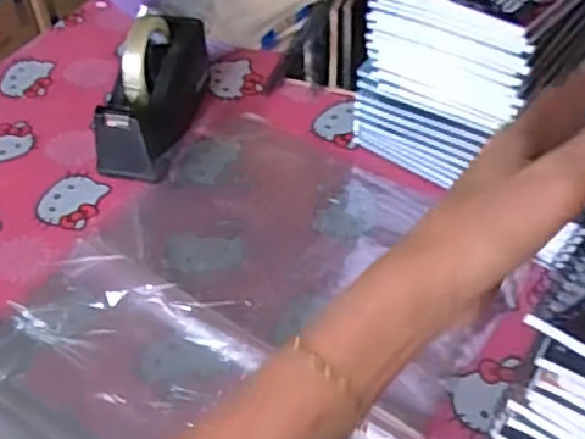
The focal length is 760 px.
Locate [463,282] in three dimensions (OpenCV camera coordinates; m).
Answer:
(0.070, 0.026, 0.317)

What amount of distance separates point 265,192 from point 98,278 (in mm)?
217

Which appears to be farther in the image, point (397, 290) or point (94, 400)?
point (94, 400)

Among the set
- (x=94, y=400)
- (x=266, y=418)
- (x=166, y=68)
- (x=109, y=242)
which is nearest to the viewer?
(x=266, y=418)

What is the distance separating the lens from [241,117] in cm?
94.4

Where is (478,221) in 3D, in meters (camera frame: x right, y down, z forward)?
(0.076, 0.001, 0.319)

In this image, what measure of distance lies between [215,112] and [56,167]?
0.207 meters

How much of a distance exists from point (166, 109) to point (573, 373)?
0.629 metres

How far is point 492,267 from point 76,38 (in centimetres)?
92.6

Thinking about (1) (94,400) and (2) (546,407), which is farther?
(1) (94,400)

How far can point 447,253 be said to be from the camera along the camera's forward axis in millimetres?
319

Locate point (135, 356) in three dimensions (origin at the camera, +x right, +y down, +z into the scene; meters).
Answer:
(-0.147, 0.128, 0.696)

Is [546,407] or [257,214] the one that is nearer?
[546,407]

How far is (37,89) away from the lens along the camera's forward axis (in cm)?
102.1

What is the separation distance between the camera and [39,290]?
755mm

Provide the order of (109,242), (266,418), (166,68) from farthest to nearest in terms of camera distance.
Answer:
(166,68) → (109,242) → (266,418)

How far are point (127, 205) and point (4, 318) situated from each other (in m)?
0.188

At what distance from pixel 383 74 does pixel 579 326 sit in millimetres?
515

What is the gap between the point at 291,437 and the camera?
0.316m

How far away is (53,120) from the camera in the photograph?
971mm

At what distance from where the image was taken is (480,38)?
2.210 ft

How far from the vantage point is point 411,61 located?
77.8cm

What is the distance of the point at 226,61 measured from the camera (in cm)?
103.7
